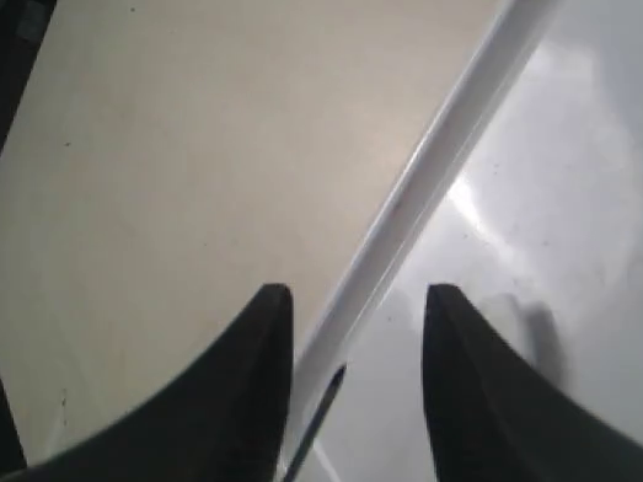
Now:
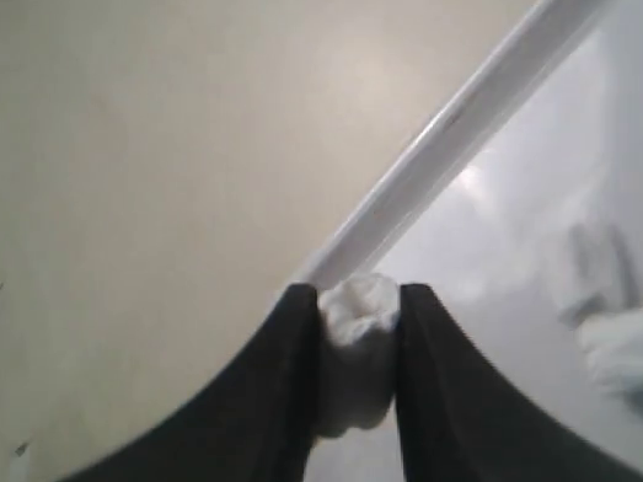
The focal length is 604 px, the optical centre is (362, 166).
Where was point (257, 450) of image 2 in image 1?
on the gripper
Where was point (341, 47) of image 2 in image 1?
[318, 142]
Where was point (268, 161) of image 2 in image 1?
[270, 251]
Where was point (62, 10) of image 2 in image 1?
[103, 140]
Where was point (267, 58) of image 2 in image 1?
[262, 159]
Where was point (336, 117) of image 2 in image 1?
[319, 204]
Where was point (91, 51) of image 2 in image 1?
[127, 172]
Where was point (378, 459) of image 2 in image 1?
out of view
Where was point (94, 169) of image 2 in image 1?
[135, 277]
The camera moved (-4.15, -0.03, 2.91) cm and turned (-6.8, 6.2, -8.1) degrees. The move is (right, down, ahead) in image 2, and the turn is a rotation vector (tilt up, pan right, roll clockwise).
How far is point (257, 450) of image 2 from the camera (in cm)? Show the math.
Same point in image 1: it moves with the camera, so can't triangulate
Estimated depth ~ 6.5 cm
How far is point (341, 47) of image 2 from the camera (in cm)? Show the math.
Same point in image 1: (318, 142)
Lens distortion: small
With the camera's turn undone = (318, 142) rotated by (6.8, -6.2, 8.1) degrees = (260, 58)
Shift in x = 260 - 341 = -81 px
Pixels from centre = 260 - 362 = -102 px
Depth = (focal length * move right - pixels from centre * move ahead) / shift = (604 * (-4.15) - (-102) * 2.91) / (-81) = (-2506.6 - (-296.82)) / (-81) = -2209.78 / (-81) = 27.3 cm
